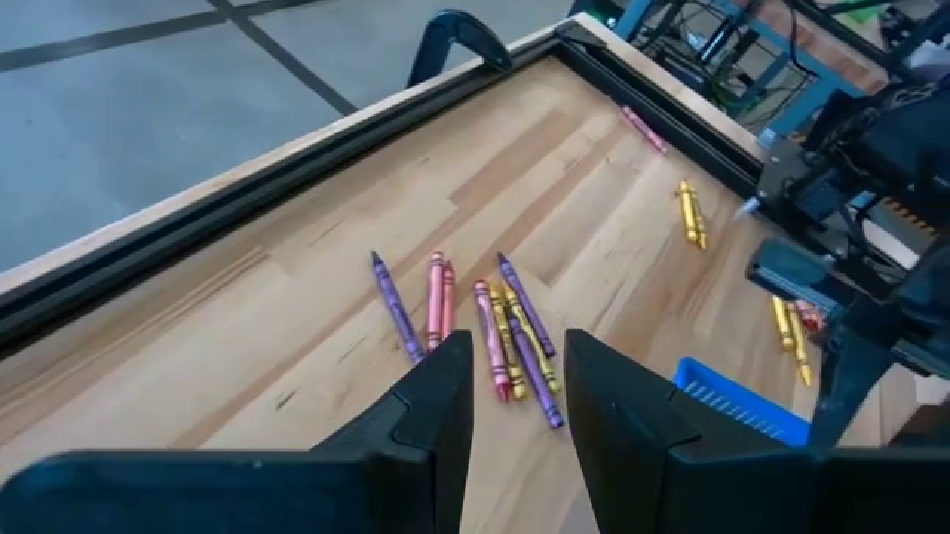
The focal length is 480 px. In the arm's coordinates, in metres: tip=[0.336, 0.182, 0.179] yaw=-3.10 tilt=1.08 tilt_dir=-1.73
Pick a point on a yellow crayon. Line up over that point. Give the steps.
Yellow crayon: at (509, 291)
Going straight down, the gripper lands at: (374, 528)
Error right in the picture ≈ 0.078 m
Error up in the picture ≈ 0.164 m
Picture right, in the arm's axes = (cos(yaw), sin(yaw)) = (cos(-3.10), sin(-3.10)) = (-0.999, -0.042)
Picture up, in the arm's axes = (-sin(yaw), cos(yaw)) = (0.042, -0.999)
Move = error right × picture right + error up × picture up = 0.078 × (-0.999, -0.042) + 0.164 × (0.042, -0.999) = (-0.071, -0.167) m
Target = tip + move = (0.336, 0.182) + (-0.071, -0.167) = (0.265, 0.015) m
Distance to move = √((-0.071)² + (-0.167)²) = 0.181 m
Lined up before the move (within 0.02 m)? 0.181 ≥ 0.02, so no
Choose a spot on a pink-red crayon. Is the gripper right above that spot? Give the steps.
Pink-red crayon: at (437, 284)
Going straight down, the gripper lands at: (374, 528)
Error right in the picture ≈ 0.021 m
Error up in the picture ≈ 0.154 m
Picture right, in the arm's axes = (cos(yaw), sin(yaw)) = (cos(-3.10), sin(-3.10)) = (-0.999, -0.042)
Picture up, in the arm's axes = (-sin(yaw), cos(yaw)) = (0.042, -0.999)
Move = error right × picture right + error up × picture up = 0.021 × (-0.999, -0.042) + 0.154 × (0.042, -0.999) = (-0.015, -0.155) m
Target = tip + move = (0.336, 0.182) + (-0.015, -0.155) = (0.321, 0.027) m
Distance to move = √((-0.015)² + (-0.155)²) = 0.156 m
Lined up (within 0.02 m)? 0.156 ≥ 0.02, so no
